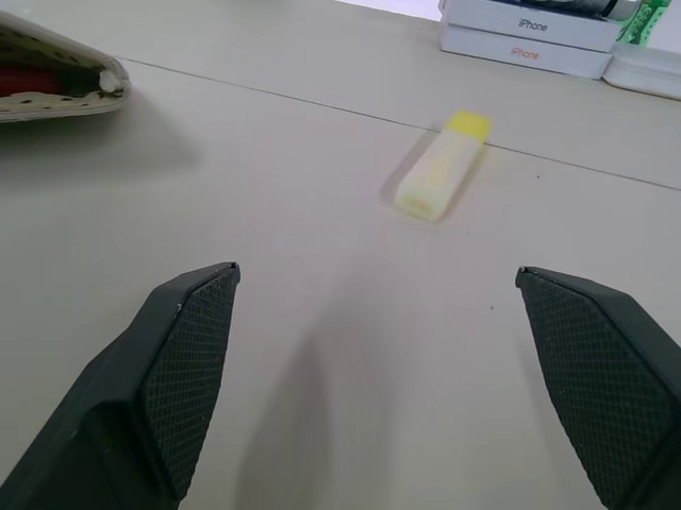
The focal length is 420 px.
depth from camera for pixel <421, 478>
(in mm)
105mm

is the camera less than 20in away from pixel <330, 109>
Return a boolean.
true

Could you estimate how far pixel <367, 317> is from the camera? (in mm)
142mm

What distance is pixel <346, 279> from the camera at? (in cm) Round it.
15cm

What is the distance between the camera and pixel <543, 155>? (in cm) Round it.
27cm

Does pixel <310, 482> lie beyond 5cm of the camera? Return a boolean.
true

